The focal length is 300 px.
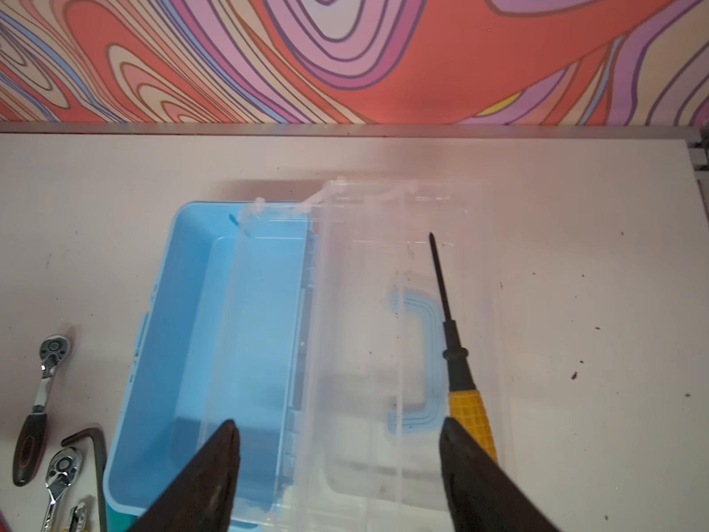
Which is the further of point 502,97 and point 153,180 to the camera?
point 153,180

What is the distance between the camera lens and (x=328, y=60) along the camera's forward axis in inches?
14.32

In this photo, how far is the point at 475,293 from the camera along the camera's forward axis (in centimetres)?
33.4

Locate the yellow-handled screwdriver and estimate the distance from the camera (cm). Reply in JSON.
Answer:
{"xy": [471, 415], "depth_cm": 18.3}

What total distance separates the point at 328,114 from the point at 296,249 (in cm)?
20.4

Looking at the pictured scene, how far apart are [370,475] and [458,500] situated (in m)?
0.241

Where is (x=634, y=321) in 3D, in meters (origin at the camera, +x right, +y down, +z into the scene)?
(0.273, 0.051, 0.313)

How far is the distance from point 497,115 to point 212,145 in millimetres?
403

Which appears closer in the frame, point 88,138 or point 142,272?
point 142,272

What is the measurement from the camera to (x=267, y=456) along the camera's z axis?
29.6cm

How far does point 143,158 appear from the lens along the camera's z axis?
437mm

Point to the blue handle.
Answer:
(434, 359)

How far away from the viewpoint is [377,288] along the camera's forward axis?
34.3 cm

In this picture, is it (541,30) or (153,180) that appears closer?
(541,30)

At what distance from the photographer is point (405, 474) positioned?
0.935ft

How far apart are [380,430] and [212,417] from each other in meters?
0.179

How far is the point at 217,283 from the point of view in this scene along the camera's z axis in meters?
0.359

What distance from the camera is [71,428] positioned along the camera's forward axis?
1.053ft

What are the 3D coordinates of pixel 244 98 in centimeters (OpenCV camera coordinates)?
(-16.2, -22.9, 42.3)
